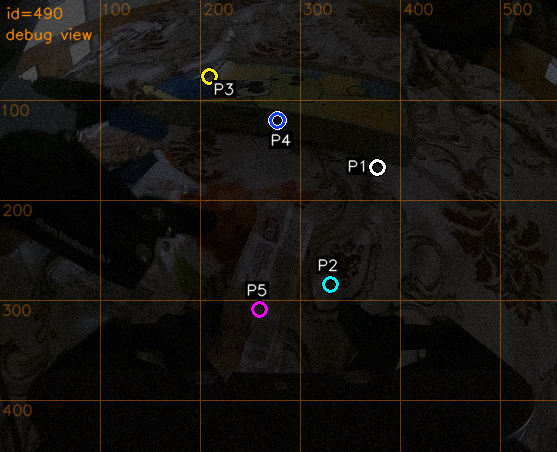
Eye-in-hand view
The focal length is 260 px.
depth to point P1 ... 0.24m.
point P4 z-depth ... 0.26m.
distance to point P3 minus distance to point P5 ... 0.26m.
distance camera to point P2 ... 0.18m.
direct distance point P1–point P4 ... 0.12m.
